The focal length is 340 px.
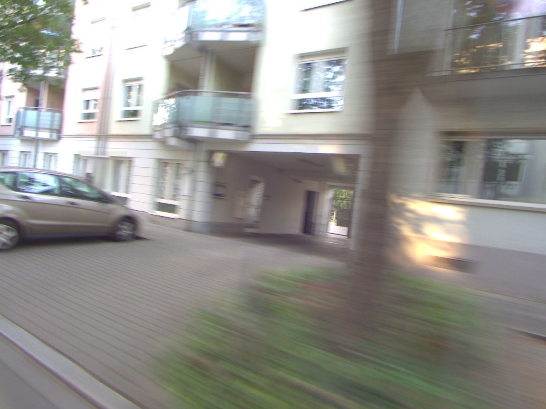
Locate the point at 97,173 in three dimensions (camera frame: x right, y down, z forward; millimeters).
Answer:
(-7481, -1264, 14544)

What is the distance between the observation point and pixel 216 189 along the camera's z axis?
471 inches

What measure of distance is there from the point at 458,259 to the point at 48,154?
61.4ft

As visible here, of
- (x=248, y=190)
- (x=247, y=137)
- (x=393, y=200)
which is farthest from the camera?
(x=248, y=190)

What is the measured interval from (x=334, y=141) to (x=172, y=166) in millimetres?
6324

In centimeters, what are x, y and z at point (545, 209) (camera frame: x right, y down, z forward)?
(516, 9, 628)

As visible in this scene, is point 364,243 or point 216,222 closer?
point 364,243

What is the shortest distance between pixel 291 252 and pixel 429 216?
12.1 ft

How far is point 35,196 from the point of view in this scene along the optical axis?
685 cm

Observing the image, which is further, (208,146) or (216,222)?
(216,222)

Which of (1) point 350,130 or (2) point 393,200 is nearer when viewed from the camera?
(2) point 393,200

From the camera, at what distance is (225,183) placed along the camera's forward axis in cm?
1241

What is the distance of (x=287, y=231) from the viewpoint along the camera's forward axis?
16569 mm

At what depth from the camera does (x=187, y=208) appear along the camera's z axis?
1154 centimetres

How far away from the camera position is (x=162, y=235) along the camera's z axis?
9.72m

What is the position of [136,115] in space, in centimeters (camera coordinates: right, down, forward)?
(-618, -388, 1546)

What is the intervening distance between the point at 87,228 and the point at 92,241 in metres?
0.76

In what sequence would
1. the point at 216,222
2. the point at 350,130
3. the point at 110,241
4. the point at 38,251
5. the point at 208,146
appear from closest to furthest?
the point at 350,130 → the point at 38,251 → the point at 110,241 → the point at 208,146 → the point at 216,222

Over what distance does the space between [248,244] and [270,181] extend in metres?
5.46

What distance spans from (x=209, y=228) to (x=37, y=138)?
11494 millimetres

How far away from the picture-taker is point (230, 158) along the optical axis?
12.5m

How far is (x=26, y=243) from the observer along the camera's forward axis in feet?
24.2

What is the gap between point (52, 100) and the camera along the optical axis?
58.1 feet
